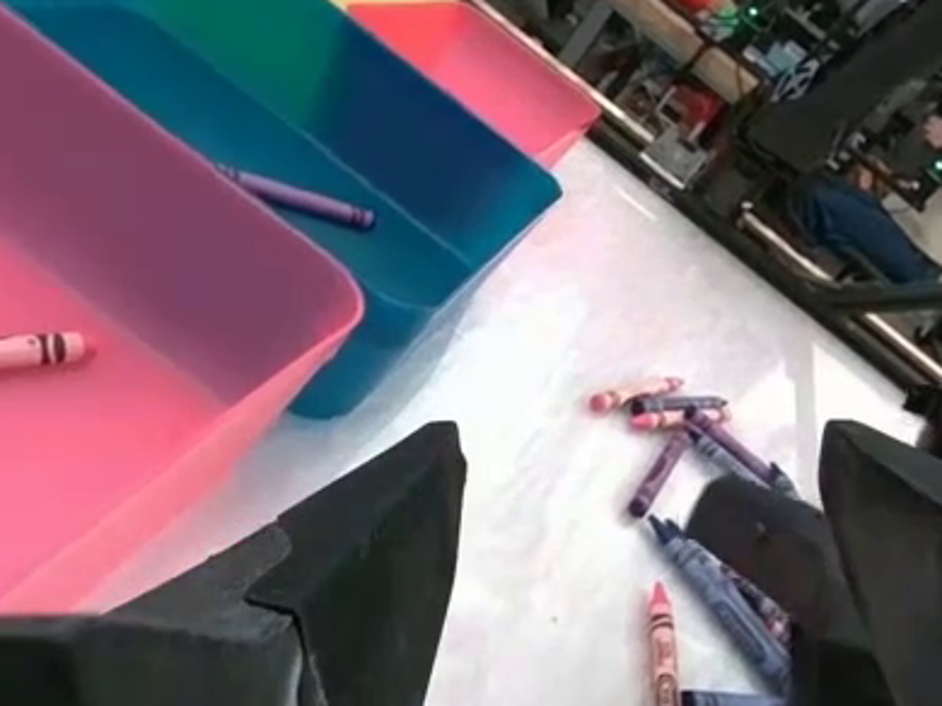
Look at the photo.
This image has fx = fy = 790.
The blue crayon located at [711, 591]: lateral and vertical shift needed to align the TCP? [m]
right: 0.053 meters / down: 0.173 meters
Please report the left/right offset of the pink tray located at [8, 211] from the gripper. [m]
left: 0.195 meters
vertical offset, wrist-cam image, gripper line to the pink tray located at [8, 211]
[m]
up: 0.004 meters
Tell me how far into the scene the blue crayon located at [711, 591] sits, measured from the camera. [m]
0.347 meters
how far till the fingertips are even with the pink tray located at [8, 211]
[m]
0.156 meters
